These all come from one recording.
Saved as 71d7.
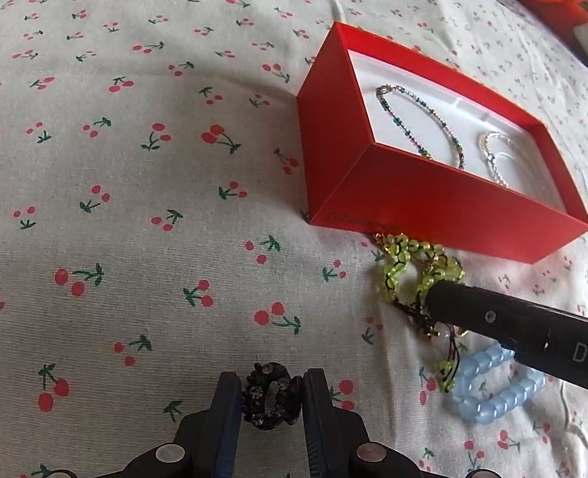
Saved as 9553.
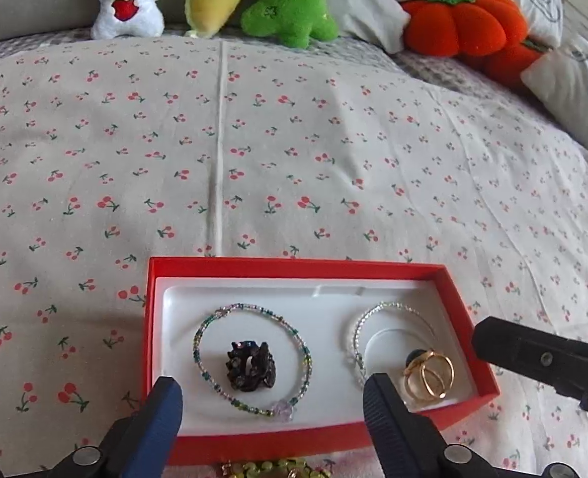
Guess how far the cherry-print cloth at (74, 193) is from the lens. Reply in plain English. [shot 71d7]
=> The camera sees the cherry-print cloth at (74, 193) at a depth of 13.8 cm.
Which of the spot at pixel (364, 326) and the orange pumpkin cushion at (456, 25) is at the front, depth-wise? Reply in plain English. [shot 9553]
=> Comparing how far the spot at pixel (364, 326) and the orange pumpkin cushion at (456, 25) are from the camera, the nearer is the spot at pixel (364, 326).
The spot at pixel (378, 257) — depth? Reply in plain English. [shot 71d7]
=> Relative to the camera, the spot at pixel (378, 257) sits at a depth of 17.6 cm.
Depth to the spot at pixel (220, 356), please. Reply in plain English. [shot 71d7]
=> The estimated depth of the spot at pixel (220, 356) from the camera is 13.2 cm.
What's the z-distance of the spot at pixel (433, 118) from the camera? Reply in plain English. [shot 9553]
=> The depth of the spot at pixel (433, 118) is 44.5 cm.
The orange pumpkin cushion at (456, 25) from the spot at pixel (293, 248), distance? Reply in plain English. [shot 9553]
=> Going straight from the orange pumpkin cushion at (456, 25) to the spot at pixel (293, 248) covers 71.5 cm.
